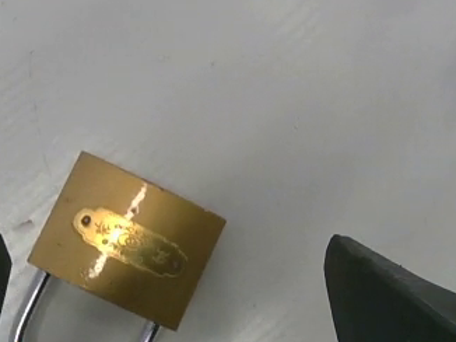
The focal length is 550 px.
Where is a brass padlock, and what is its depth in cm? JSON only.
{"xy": [120, 237], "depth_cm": 21.8}
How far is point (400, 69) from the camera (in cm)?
25.6
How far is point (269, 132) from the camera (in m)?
0.247
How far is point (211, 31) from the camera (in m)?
0.249
